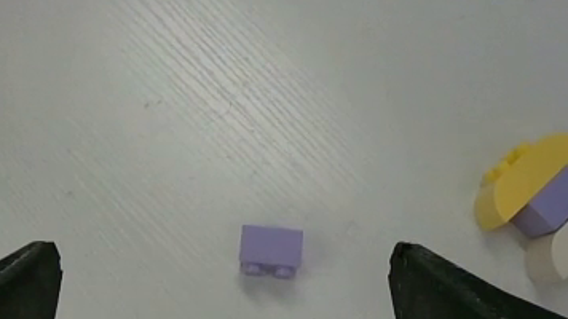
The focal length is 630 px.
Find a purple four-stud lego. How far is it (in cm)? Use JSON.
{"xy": [270, 249], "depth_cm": 31.9}
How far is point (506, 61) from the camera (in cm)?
37.2
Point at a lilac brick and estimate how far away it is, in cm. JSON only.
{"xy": [562, 198], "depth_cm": 31.9}
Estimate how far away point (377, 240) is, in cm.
34.8
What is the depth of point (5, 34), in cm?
39.0
